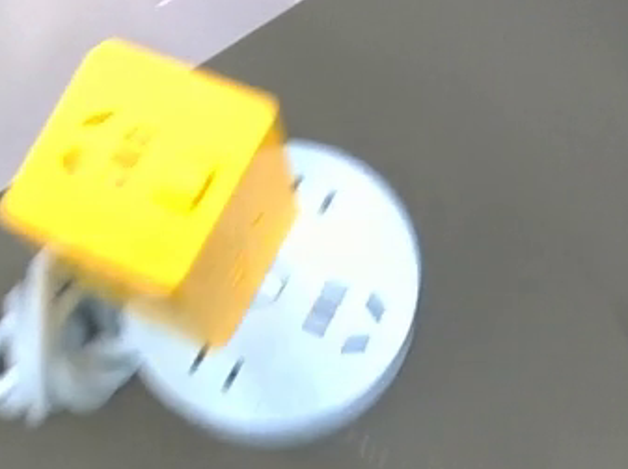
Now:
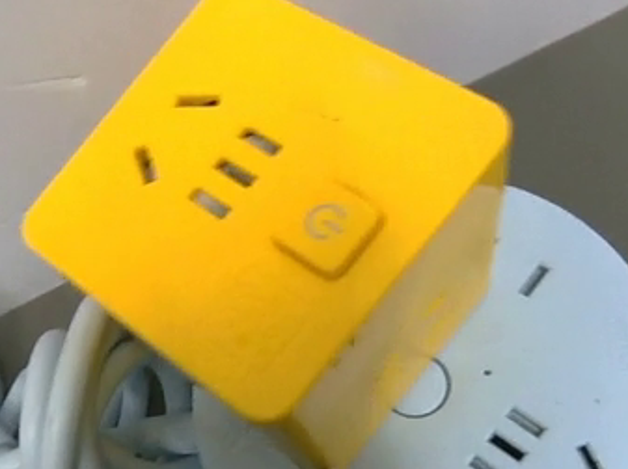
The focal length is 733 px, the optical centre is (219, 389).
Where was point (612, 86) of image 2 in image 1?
[285, 63]
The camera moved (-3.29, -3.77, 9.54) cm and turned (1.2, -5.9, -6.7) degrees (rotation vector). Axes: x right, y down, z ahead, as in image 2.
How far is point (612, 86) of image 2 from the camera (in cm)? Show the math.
Match in image 1: (285, 63)
Lens distortion: small
With the camera's turn undone = (285, 63) rotated by (-1.2, 5.9, 6.7) degrees = (398, 90)
Shift in x = 398 - 612 = -214 px
Pixels from centre = 398 - 219 = 179 px
Depth = (focal length * move right - pixels from centre * move ahead) / shift = (733 * (-3.29) - 179 * 9.54) / (-214) = (-2411.57 - 1707.66) / (-214) = -4119.23 / (-214) = 19.2 cm
